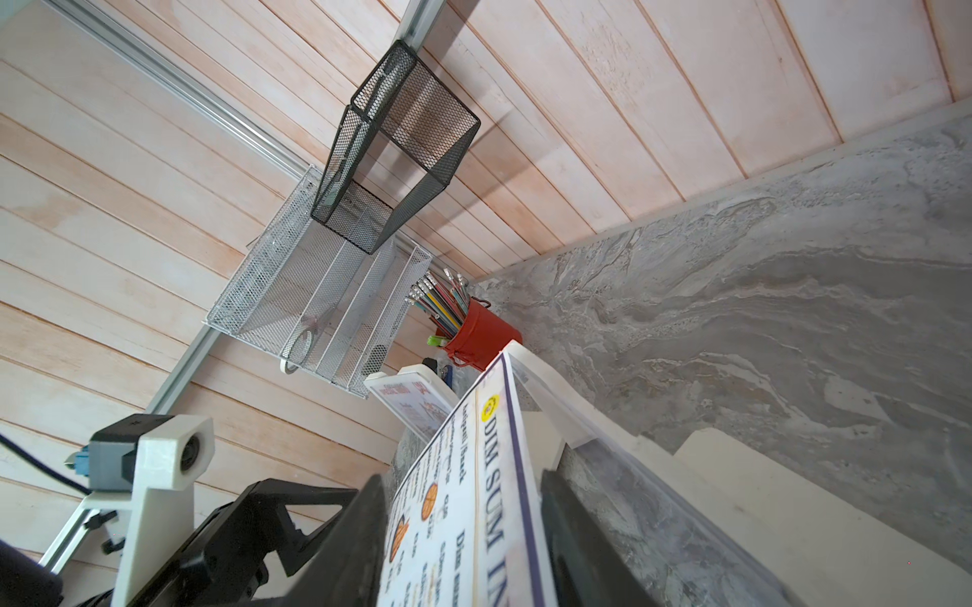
Tell me how far the end effector's fingertips are from the Dim Sum Inn menu. (in millimeters)
22 mm, roughly.
